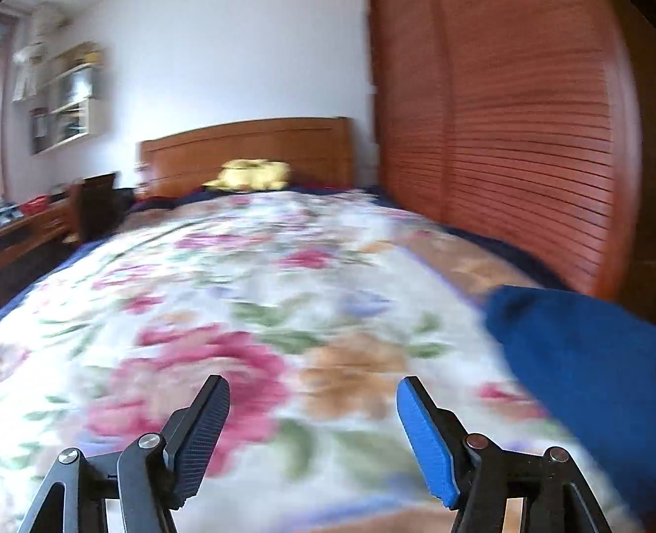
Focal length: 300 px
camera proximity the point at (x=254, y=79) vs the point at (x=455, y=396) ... point at (x=455, y=396)
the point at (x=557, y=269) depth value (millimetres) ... 496
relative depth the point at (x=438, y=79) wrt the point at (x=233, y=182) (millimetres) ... -704
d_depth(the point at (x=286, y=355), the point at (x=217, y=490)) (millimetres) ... 195
